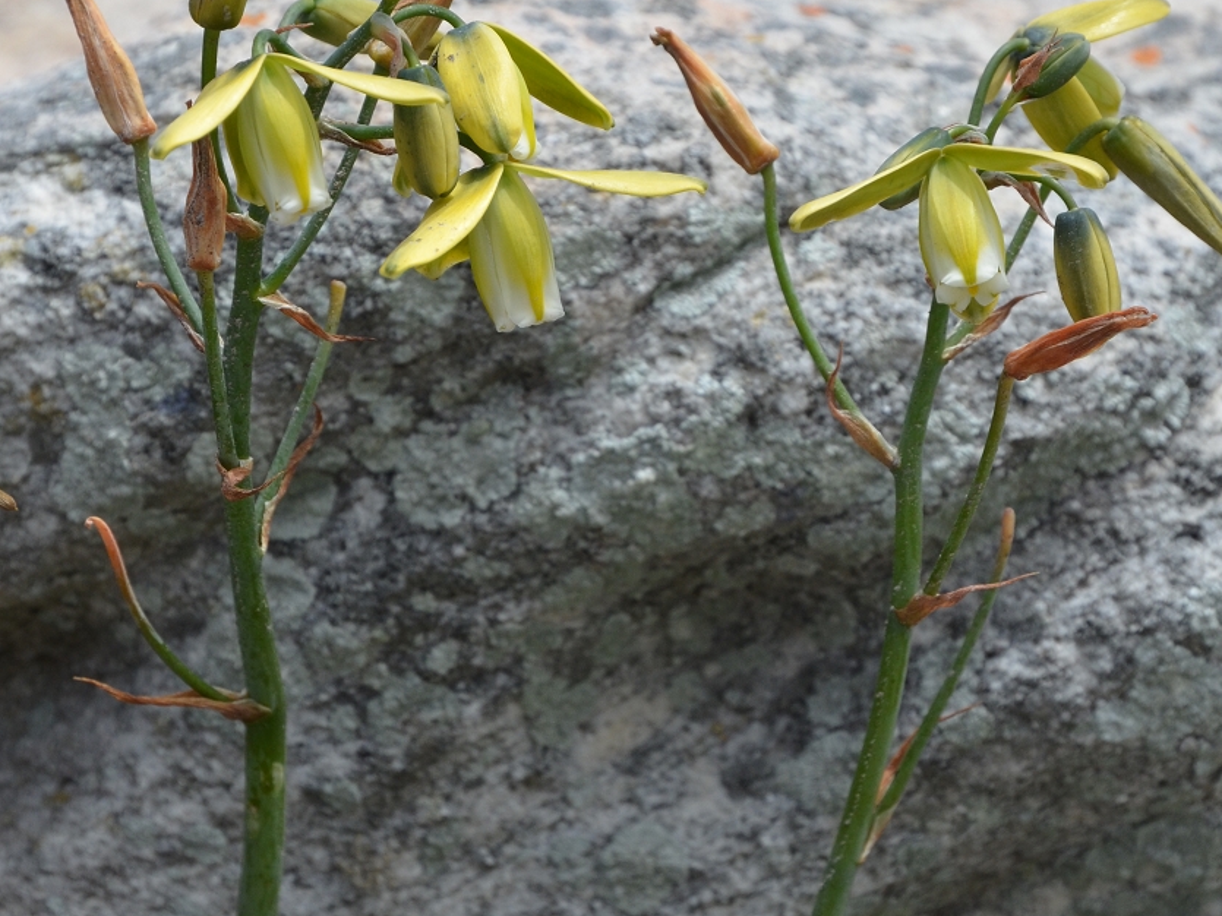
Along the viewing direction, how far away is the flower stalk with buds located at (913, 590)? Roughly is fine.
roughly 54 cm
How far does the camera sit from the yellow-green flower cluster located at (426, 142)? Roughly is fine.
roughly 49 cm
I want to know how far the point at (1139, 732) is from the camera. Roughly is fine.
roughly 62 cm
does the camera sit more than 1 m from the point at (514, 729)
nope
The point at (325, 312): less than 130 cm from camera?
yep
